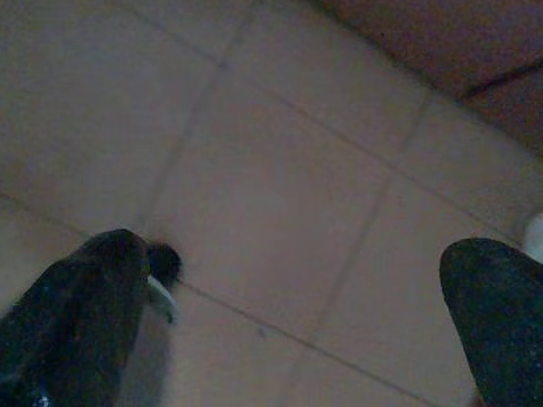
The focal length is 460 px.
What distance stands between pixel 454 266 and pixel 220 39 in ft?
1.965

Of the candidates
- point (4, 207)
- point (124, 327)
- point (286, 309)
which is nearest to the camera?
point (124, 327)

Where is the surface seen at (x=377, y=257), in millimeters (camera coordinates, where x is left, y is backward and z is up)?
(-157, -687, -81)

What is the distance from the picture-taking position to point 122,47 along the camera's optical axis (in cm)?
60.2

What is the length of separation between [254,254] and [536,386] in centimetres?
57.7

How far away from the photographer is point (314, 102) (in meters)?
0.669

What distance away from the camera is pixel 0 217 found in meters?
0.557

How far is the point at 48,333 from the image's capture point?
0.195 ft

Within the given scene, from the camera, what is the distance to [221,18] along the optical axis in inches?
25.05

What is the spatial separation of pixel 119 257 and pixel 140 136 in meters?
0.550

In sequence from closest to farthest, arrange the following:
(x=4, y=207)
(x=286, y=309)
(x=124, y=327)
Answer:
(x=124, y=327)
(x=4, y=207)
(x=286, y=309)

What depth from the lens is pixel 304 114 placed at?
2.179 feet

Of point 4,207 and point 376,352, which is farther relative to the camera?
point 376,352

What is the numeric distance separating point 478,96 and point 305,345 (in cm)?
43.9

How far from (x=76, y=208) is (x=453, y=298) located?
1.851 feet

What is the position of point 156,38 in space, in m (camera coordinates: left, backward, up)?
(0.156, -0.613, 0.222)

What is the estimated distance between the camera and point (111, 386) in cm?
7.6

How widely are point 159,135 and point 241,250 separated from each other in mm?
193

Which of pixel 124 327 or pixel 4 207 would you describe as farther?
pixel 4 207

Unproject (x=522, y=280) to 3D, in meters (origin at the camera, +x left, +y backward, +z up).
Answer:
(-0.042, -0.077, -0.013)

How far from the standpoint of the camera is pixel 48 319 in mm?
61

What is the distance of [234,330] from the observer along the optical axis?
628mm
